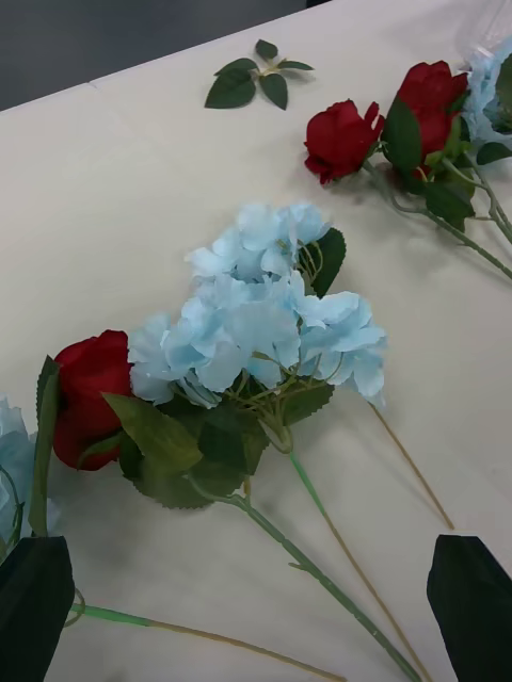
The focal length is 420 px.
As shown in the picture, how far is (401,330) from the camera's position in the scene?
0.391m

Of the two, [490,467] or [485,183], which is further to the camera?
[485,183]

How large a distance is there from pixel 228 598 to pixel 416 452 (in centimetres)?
18.2

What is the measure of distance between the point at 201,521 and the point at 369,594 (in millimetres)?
128

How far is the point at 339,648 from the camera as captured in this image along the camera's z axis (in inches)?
10.71

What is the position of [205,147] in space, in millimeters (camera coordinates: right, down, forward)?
(-52, -210, 450)

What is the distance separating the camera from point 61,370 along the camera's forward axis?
0.812 ft

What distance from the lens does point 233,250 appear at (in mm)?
323

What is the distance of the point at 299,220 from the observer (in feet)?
1.086

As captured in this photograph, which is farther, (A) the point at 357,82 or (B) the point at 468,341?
(A) the point at 357,82

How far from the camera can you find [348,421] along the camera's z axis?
0.342 meters

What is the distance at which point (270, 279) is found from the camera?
303 mm

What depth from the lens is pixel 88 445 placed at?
249mm

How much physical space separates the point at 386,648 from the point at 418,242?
0.365 m

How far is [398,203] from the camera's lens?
46.5cm

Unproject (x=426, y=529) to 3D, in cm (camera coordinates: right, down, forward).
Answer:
(13.1, 14.3, 31.6)

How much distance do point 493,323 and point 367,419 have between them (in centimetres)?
18.1

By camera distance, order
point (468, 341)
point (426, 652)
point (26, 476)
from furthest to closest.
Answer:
1. point (468, 341)
2. point (426, 652)
3. point (26, 476)

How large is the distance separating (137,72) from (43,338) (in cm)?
35.0

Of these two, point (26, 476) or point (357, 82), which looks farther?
point (357, 82)

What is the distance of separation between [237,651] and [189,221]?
13.66 inches

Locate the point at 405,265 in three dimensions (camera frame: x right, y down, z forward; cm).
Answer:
(15.6, -7.7, 42.7)

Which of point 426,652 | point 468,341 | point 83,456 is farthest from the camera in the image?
point 468,341
